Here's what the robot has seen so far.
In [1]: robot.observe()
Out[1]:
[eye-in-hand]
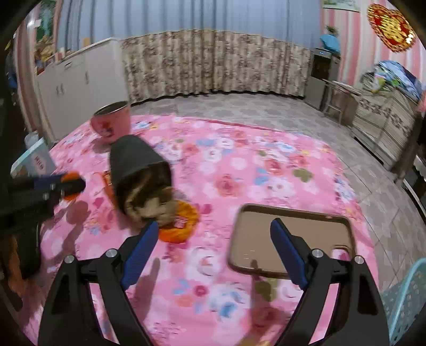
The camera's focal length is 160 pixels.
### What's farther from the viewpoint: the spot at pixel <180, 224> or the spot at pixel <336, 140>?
Of the spot at pixel <180, 224> and the spot at pixel <336, 140>, the more distant from the viewpoint is the spot at pixel <336, 140>.

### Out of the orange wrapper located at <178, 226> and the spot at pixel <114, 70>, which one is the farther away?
Of the two, the orange wrapper located at <178, 226> and the spot at pixel <114, 70>, the farther is the spot at pixel <114, 70>.

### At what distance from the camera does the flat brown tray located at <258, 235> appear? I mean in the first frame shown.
The camera is separated from the flat brown tray located at <258, 235> by 154 mm.

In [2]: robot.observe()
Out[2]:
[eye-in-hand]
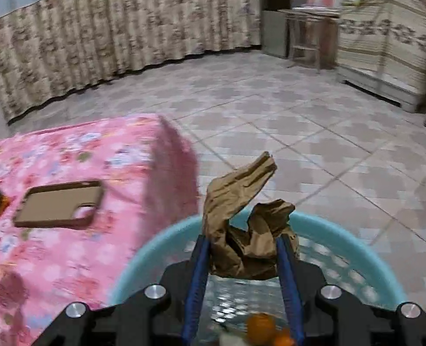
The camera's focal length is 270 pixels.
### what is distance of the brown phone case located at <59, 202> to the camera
From the viewpoint of this photo, the brown phone case located at <59, 202> is 334 mm away.

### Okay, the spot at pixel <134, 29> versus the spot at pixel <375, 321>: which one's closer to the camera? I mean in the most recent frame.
The spot at pixel <134, 29> and the spot at pixel <375, 321> differ in depth, and the closer of them is the spot at pixel <375, 321>.

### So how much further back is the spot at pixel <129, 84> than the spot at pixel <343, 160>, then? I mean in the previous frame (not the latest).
Relative to the camera, the spot at pixel <129, 84> is deeper than the spot at pixel <343, 160> by 564 mm.

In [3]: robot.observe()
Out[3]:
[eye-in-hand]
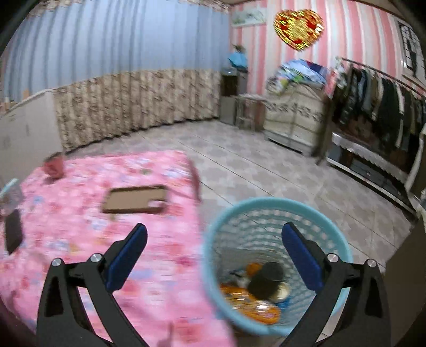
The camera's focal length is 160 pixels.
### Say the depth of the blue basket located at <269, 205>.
The camera depth at the blue basket located at <269, 205> is 304 mm.

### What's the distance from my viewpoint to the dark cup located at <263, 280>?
The depth of the dark cup located at <263, 280> is 262 mm.

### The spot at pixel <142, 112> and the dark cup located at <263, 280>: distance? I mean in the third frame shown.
The segment joining the spot at pixel <142, 112> and the dark cup located at <263, 280> has a length of 2582 mm.

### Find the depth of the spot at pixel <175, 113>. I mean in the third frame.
In camera coordinates, the spot at pixel <175, 113> has a depth of 2606 mm.

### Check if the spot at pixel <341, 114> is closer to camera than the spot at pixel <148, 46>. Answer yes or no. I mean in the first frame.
no

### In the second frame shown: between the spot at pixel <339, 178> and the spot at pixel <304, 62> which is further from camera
In terms of distance to the camera, between the spot at pixel <339, 178> and the spot at pixel <304, 62> the larger belongs to the spot at pixel <304, 62>.

